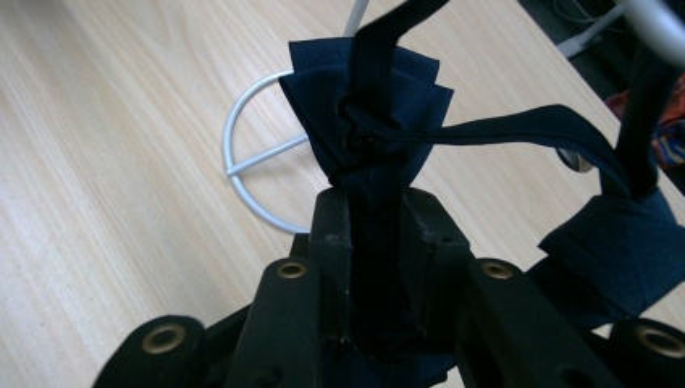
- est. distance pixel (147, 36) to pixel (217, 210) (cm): 14
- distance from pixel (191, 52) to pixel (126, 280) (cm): 17
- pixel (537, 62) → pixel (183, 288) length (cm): 39
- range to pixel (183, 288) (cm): 21
